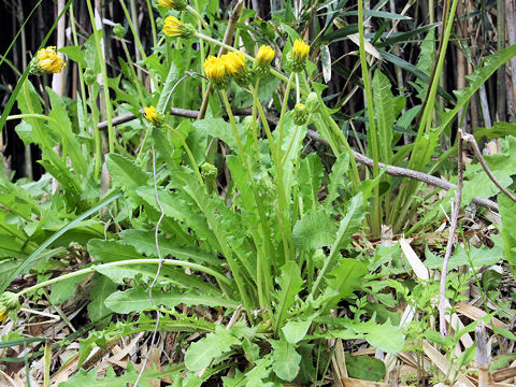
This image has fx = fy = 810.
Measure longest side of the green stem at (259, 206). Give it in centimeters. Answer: Around 27.1 cm, longest side.
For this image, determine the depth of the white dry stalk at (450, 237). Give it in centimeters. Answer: About 92.3 cm from the camera.
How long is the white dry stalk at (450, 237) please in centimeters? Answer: Probably 22.9 cm.
